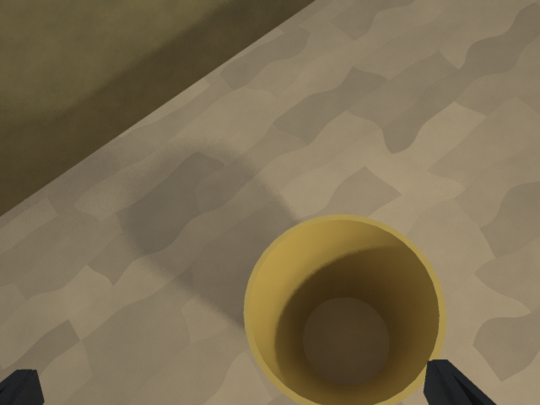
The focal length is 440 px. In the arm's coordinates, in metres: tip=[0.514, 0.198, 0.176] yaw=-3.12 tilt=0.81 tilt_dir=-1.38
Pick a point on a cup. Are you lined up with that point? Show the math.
Cup: pixel (344, 312)
Going straight down, the gripper lands at: (303, 397)
Offset right in the picture ≈ 0.032 m
Offset up in the picture ≈ 0.053 m
Picture right, in the arm's axes = (cos(yaw), sin(yaw)) = (cos(-3.12), sin(-3.12)) = (-1.000, -0.022)
Picture up, in the arm's axes = (-sin(yaw), cos(yaw)) = (0.022, -1.000)
Move = offset right · picture right + offset up · picture up = 0.032 · (-1.000, -0.022) + 0.053 · (0.022, -1.000) = (-0.031, -0.054) m
Target = tip + move = (0.514, 0.198) + (-0.031, -0.054) = (0.483, 0.144) m
Distance to move = √((-0.031)² + (-0.054)²) = 0.062 m
Lined up (within 0.02 m)? 0.062 ≥ 0.02, so no
